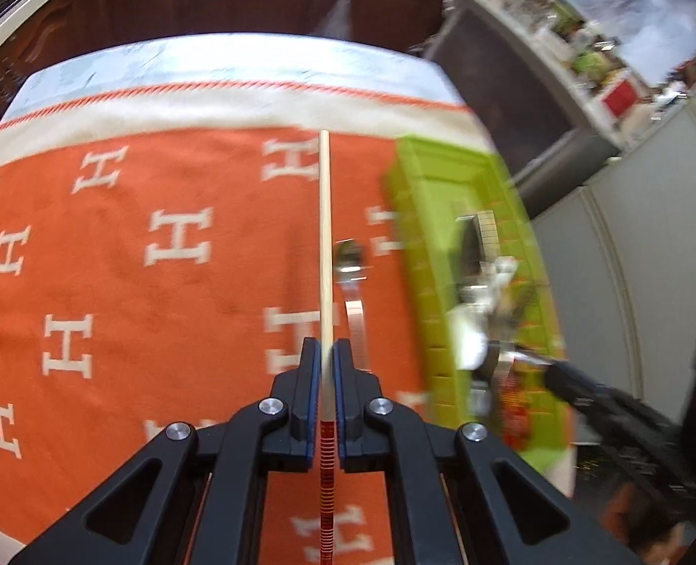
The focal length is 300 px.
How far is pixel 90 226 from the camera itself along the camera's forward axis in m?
0.168

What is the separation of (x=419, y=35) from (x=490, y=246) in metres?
0.944

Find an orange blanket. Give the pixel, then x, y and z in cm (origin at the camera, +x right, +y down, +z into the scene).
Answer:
(128, 289), at (-14.9, 0.7, 16.8)

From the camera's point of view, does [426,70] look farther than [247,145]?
Yes

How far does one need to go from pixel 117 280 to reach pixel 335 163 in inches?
7.99

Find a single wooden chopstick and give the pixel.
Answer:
(325, 230)

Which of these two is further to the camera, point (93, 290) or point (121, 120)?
point (121, 120)

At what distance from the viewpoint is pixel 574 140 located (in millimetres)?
447

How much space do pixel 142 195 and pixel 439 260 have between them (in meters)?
0.226

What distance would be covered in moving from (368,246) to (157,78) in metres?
0.298

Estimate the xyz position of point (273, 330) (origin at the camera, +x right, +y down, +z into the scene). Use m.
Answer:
(-0.049, 0.032, 0.195)

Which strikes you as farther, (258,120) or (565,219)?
(565,219)

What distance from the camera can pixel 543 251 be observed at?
1.958 ft

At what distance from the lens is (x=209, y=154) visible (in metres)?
0.218

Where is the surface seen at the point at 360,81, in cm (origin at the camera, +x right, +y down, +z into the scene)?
(1.9, -24.8, 31.7)

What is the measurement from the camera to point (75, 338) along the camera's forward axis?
14.4 cm

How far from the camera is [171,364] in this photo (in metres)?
0.166

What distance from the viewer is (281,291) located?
0.670 feet

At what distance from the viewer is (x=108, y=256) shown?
0.168 metres
